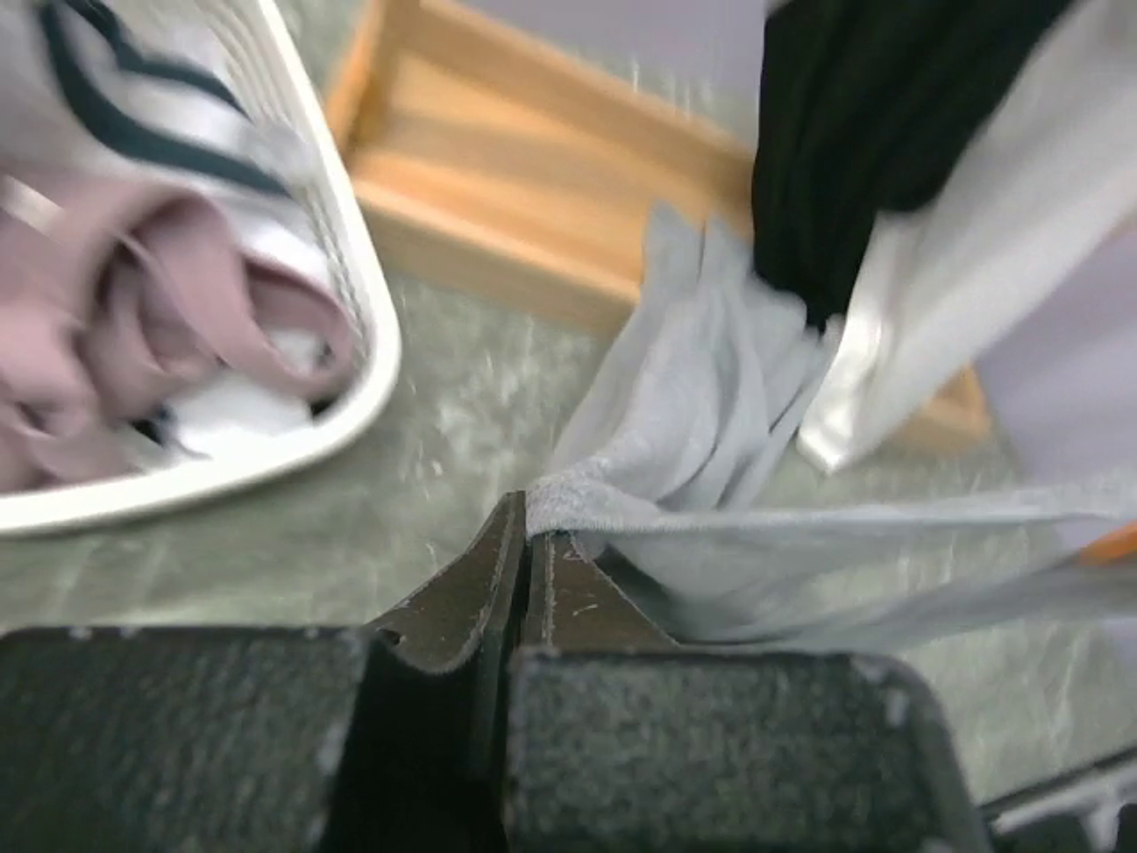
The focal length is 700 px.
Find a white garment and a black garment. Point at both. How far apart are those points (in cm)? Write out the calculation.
White garment: pixel (1040, 187), depth ≈ 42.3 cm
Black garment: pixel (878, 87), depth ≈ 38.9 cm
Offset in the image plane ≈ 12.4 cm
Depth offset = 42.3 - 38.9 = 3.4 cm
Straight-line distance = sqrt(offset in the image plane^2 + depth offset^2) = sqrt(12.4^2 + 3.4^2) = 12.9 cm
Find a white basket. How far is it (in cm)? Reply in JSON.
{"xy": [270, 80], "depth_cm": 39.8}
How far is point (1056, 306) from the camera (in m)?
0.686
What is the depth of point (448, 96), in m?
0.561
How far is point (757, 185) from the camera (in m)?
0.520
